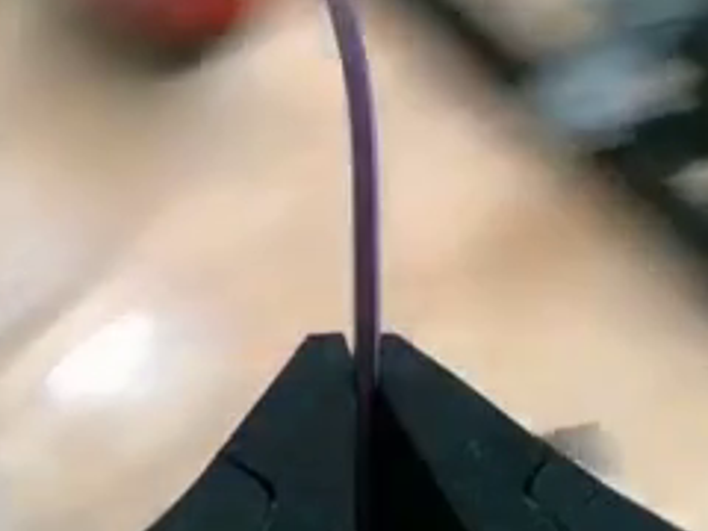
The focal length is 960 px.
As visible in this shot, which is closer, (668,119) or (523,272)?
(523,272)

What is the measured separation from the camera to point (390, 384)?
0.092 metres

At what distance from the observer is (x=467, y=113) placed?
2.029 feet

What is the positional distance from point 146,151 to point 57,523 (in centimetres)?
19.0

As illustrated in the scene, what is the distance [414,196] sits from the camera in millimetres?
555

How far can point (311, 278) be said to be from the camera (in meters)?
0.486

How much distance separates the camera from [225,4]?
1.586 feet

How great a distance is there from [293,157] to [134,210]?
0.346 ft

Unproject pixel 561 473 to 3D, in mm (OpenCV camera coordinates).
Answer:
(15, 15, 74)

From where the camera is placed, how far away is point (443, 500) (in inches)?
2.84

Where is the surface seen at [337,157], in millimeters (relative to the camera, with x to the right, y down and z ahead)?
(-11, -61, 538)

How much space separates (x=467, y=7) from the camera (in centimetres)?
65.6

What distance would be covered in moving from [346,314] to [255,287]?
0.051 m

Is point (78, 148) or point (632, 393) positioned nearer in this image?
point (78, 148)

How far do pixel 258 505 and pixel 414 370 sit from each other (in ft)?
0.106

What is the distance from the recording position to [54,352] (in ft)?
1.296

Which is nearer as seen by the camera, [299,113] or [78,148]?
[78,148]
